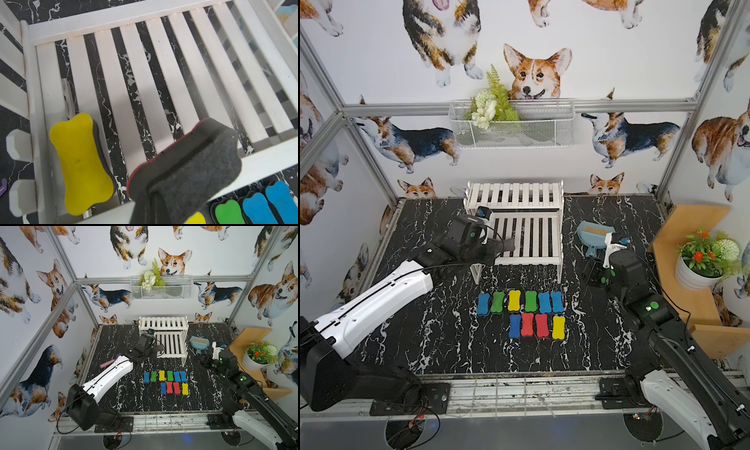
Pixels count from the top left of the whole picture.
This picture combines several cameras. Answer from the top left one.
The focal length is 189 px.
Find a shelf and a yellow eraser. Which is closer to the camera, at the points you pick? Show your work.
Shelf: pixel (139, 12), depth ~ 21.7 cm
Yellow eraser: pixel (81, 166), depth ~ 14.9 cm
Depths: 14.9 < 21.7
Answer: yellow eraser
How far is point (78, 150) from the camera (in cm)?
15.4
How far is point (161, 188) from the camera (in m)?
0.086
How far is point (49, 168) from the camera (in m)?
0.164
